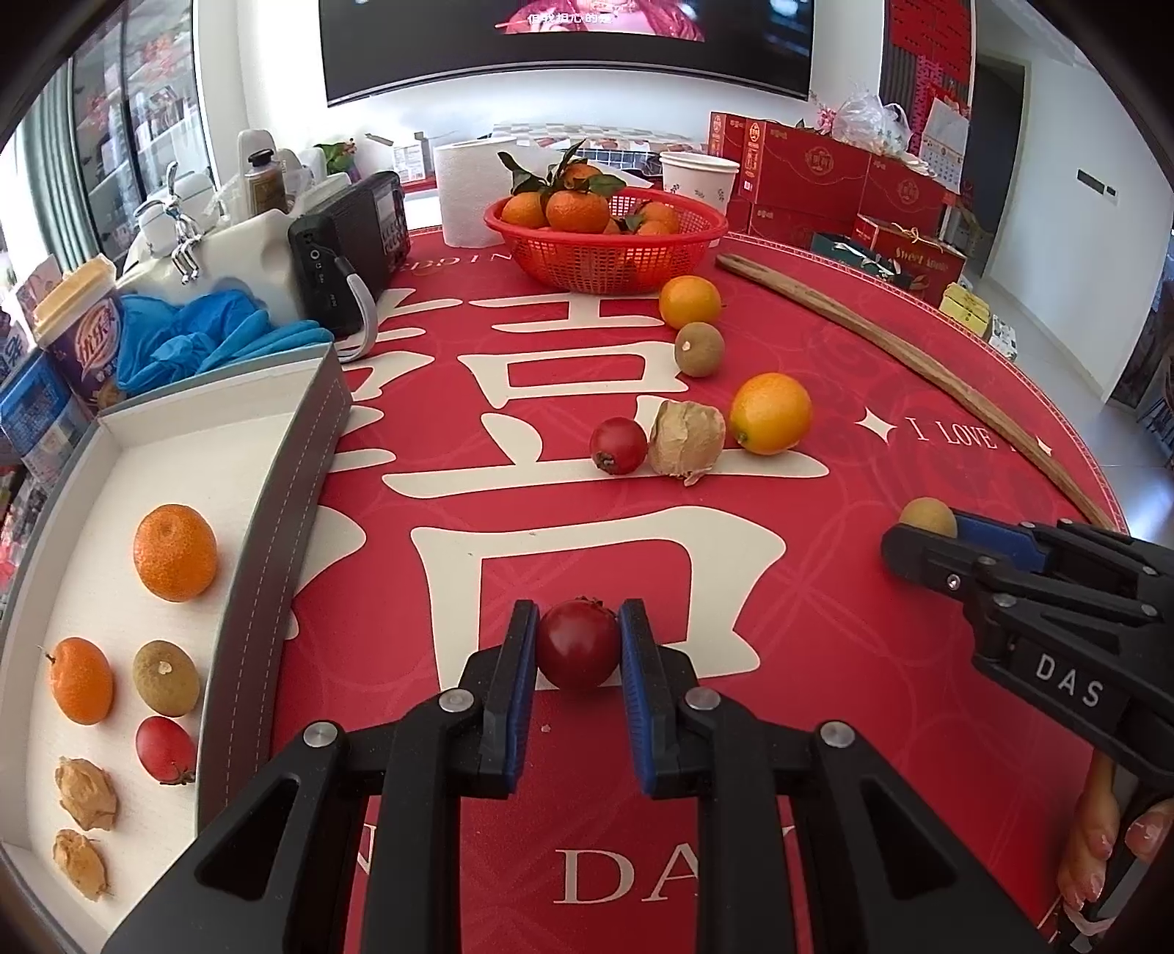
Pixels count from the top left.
Identify the paper cup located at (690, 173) and give its position relative to the camera as x, y, z in m, using the axes x forward, y right, z up.

(0.294, 0.095, 0.272)

